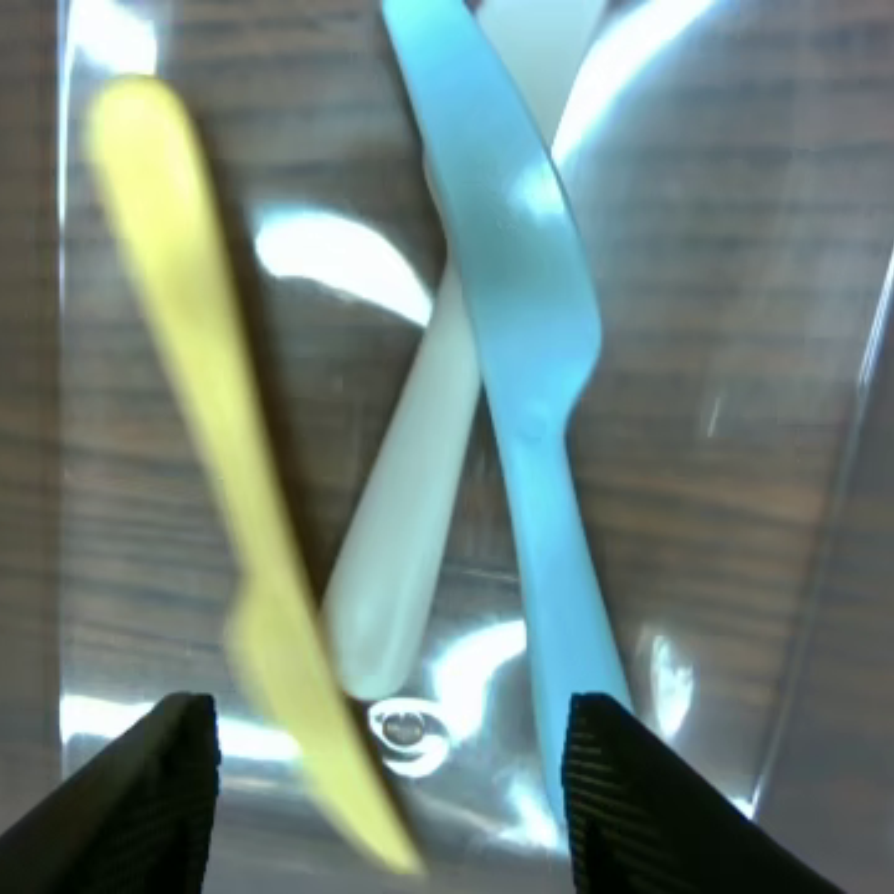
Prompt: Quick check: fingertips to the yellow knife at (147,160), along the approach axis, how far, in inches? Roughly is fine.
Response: 3 in

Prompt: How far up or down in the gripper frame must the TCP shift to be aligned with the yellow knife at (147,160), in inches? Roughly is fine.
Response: 2 in up

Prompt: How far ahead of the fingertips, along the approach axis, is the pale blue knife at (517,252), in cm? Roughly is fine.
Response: 5 cm

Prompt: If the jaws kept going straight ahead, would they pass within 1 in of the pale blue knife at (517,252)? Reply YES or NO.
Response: NO

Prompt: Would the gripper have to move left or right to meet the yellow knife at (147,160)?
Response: Left

